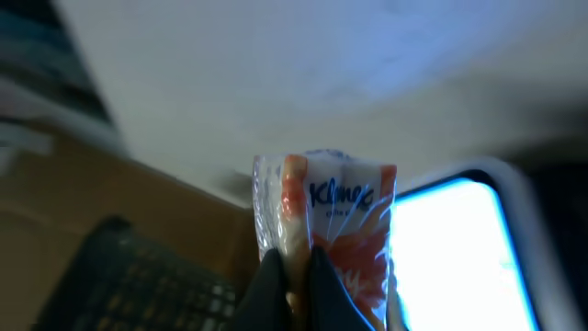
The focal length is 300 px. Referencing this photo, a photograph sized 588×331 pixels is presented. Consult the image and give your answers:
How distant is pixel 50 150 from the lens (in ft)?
2.516

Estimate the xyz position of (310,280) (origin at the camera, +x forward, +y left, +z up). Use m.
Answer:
(0.073, -0.005, -0.029)

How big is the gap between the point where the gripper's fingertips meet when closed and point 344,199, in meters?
0.029

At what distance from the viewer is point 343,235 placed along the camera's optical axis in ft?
0.312

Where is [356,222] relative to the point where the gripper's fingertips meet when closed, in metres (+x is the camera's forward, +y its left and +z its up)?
(0.002, -0.021, 0.016)

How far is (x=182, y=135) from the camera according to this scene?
437 mm

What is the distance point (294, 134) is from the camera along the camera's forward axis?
0.291 meters

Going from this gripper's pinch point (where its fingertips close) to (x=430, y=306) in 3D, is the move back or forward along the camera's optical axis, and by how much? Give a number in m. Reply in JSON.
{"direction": "forward", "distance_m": 0.051}

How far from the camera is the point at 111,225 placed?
43.2cm

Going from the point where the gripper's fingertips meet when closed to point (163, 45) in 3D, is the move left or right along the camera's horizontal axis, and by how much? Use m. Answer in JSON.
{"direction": "left", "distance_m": 0.098}

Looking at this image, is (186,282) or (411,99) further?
(186,282)

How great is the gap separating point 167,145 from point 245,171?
6.17 inches

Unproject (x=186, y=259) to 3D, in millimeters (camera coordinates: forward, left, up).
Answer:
(496, 176, -160)

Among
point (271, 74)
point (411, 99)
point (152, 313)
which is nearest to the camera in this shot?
point (411, 99)

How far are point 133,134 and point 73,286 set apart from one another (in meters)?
0.283

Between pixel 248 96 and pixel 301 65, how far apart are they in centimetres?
7.6

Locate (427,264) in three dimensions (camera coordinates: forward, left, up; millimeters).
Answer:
(151, -70, -51)

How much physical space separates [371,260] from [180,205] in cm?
85.3

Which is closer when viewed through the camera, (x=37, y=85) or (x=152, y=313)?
(x=152, y=313)

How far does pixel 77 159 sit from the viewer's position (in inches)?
30.96

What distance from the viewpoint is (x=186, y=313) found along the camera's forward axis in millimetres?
436

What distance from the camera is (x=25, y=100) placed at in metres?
0.729

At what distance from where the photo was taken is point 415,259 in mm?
158

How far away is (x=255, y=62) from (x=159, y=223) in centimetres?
76.6

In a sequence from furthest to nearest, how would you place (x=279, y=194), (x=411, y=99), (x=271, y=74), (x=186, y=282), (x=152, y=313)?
(x=186, y=282), (x=152, y=313), (x=271, y=74), (x=411, y=99), (x=279, y=194)

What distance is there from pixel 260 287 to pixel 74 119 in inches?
34.63

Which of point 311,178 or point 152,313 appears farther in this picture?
point 152,313
